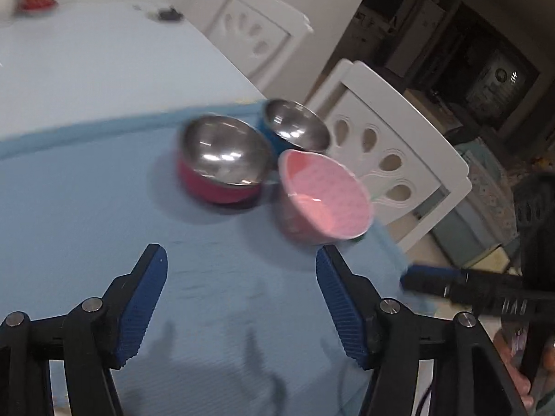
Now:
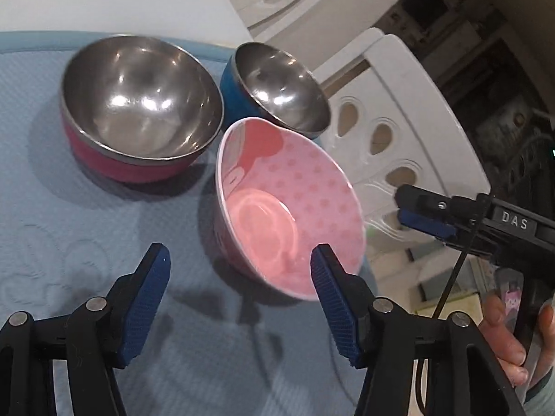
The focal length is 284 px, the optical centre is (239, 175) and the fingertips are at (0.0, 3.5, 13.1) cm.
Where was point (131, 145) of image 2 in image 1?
[223, 182]
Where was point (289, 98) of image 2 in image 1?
[302, 131]
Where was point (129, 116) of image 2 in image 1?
[217, 164]
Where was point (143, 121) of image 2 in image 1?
[226, 167]
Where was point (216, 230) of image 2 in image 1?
[284, 220]
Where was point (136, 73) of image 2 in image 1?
[214, 139]
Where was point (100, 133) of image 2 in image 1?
[204, 178]
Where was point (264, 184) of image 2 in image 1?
[302, 189]
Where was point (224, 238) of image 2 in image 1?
[296, 221]
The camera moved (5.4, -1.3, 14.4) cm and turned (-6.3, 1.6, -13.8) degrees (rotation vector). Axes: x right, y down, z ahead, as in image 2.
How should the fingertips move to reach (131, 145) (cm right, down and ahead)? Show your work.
In image 1: (223, 182)
Lens distortion: small
Corrected for the turn = (223, 182) rotated by (6.3, -1.6, 13.8) degrees = (218, 146)
Shift in x = 218 - 131 = 87 px
Pixels from centre = 218 - 239 = -21 px
Depth = (focal length * move right - pixels from centre * move ahead) / shift = (284 * 5.4 - (-21) * 14.4) / 87 = (1533.6 - (-302.4)) / 87 = 1836 / 87 = 21.1 cm
Right of the camera ~ -8.4 cm
Down from the camera ~ -2.4 cm
From the fingertips = (right, down, depth) - fingertips = (-8.4, -2.4, 21.1) - (0.0, 3.5, 13.1) = (-8.4, -5.9, 8.0) cm
If I closed now, would that point be between the fingertips? no
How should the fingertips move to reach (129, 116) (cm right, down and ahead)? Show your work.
In image 1: (217, 164)
Lens distortion: too large to triangulate
Estimated depth ~ 20.4 cm
Right of the camera ~ -8.4 cm
Down from the camera ~ -4.6 cm
From the fingertips = (right, down, depth) - fingertips = (-8.4, -4.6, 20.4) - (0.0, 3.5, 13.1) = (-8.4, -8.1, 7.3) cm
If I closed now, would that point be between the fingertips? no
